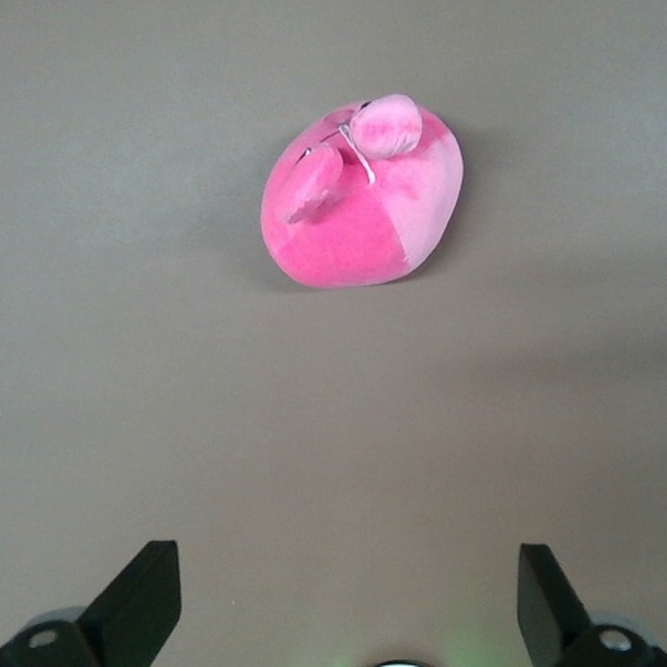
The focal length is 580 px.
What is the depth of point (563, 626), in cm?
11.4
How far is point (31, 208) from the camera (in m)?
0.594
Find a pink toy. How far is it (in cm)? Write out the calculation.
Location: (360, 193)
Opposite edges: (262, 216), (461, 173)
Apparent size = √((461 - 262)² + (216 - 173)²) = 204 px
Real size ≈ 17.5 cm
Depth = focal length × real size / apparent size = 580 × 17.5 / 204 = 49.8 cm
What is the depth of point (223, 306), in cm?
60.8
